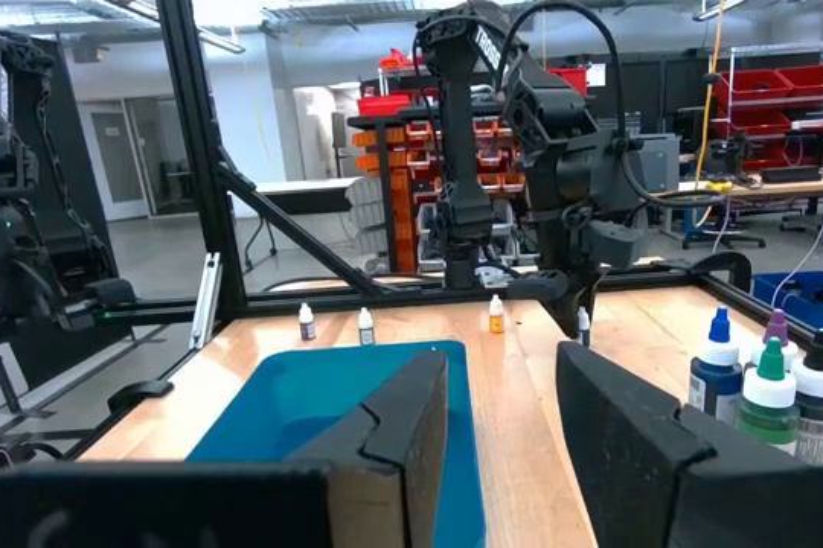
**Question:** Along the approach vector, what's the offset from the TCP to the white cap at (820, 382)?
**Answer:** ~6.5 in

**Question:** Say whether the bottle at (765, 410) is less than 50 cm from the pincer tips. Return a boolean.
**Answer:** true

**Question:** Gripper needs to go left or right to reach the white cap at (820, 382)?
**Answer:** right

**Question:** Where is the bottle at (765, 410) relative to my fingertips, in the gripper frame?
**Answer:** right: 6.9 in, down: 4.9 in, forward: 5.9 in

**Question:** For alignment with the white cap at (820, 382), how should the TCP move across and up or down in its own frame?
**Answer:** right: 8.5 in, down: 4.5 in

